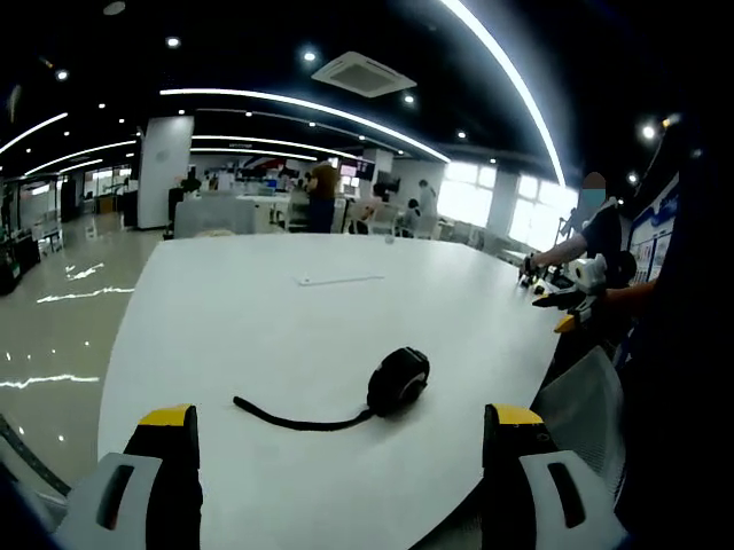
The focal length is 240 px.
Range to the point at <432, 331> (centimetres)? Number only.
52.4
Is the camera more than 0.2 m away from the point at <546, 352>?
Yes.
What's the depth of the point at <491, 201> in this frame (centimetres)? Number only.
452.5
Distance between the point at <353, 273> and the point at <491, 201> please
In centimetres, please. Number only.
520.7
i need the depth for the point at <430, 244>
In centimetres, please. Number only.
166.2
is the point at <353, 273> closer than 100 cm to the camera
Yes.
